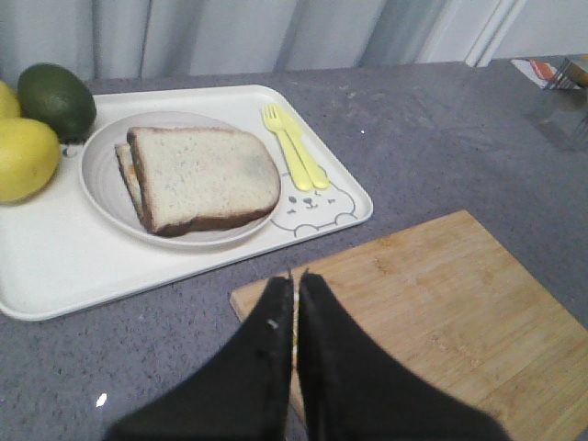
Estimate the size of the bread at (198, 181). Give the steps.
Physical size ≈ 14.8 cm
Opposite edges: (125, 181), (279, 181)
Size in the image = 279 − 125 = 154 px
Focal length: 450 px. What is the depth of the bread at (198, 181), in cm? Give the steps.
Distance from the camera = focal length × physical size / size in the image = 450 × 14.8 / 154 = 43.2 cm
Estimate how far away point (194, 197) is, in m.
0.408
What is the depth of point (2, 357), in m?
0.314
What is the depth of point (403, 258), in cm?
46.8
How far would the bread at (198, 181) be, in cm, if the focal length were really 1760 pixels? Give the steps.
Distance from the camera = focal length × physical size / size in the image = 1760 × 14.8 / 154 = 169.1 cm
